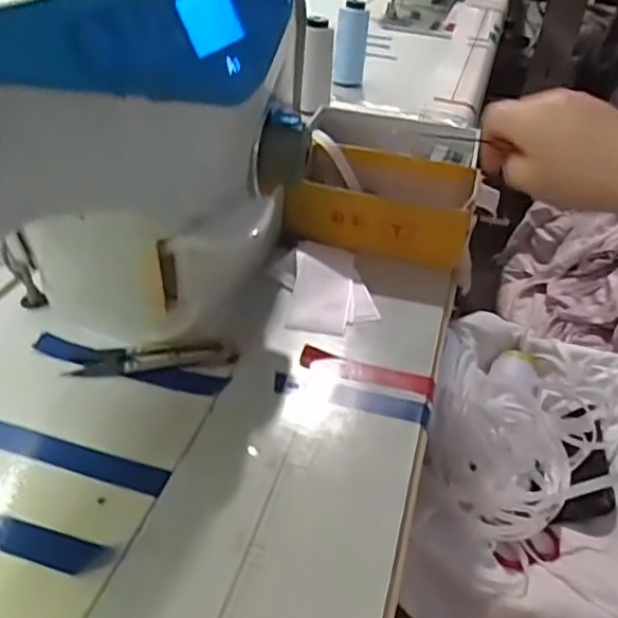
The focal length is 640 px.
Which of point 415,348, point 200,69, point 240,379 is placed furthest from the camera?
point 415,348

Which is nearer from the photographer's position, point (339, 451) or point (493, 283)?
point (339, 451)

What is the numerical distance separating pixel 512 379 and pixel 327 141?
0.35m

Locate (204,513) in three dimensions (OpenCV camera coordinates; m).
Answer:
(-0.051, 0.100, 0.309)

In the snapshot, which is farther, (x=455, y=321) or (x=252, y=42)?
(x=455, y=321)

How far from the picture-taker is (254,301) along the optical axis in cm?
45.2

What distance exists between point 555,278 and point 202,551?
126.2cm

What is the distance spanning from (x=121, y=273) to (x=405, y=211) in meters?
0.21

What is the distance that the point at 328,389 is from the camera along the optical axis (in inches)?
14.82

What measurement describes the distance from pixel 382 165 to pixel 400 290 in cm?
12.7

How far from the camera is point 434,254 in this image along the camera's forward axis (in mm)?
491

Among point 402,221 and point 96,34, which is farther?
point 402,221

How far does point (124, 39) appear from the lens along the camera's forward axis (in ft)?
0.83

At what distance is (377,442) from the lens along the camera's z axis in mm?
354

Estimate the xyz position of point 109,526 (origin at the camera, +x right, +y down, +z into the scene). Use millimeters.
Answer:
(-95, 103, 302)

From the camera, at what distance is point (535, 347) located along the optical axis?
774 mm

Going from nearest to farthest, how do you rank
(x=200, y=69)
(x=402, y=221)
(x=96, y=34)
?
(x=96, y=34), (x=200, y=69), (x=402, y=221)

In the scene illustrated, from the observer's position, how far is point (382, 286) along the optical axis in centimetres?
47.3

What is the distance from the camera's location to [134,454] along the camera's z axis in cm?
33.6

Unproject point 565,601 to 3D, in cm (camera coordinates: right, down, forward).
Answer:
(21.0, 23.9, 51.9)

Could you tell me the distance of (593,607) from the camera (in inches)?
20.26

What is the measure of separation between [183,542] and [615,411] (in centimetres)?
56.2

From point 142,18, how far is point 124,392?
20.4 centimetres
